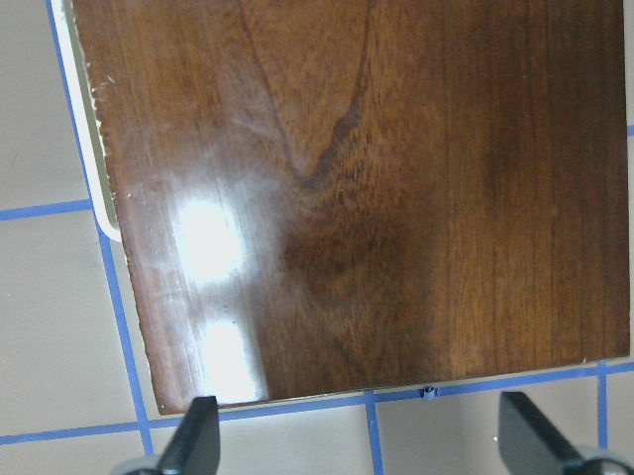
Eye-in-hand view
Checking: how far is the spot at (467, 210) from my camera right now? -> I'd say 0.237 meters.
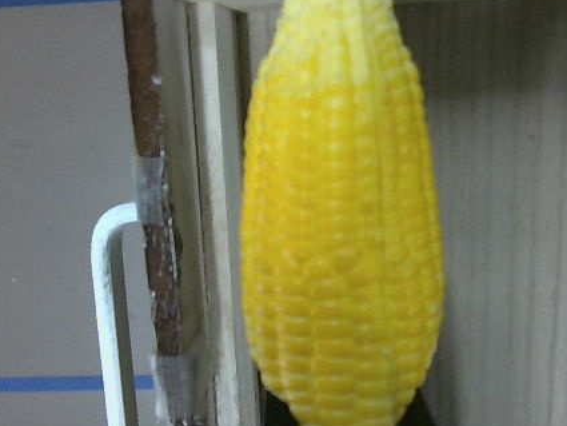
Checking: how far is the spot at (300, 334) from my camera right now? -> I'd say 0.127 meters.
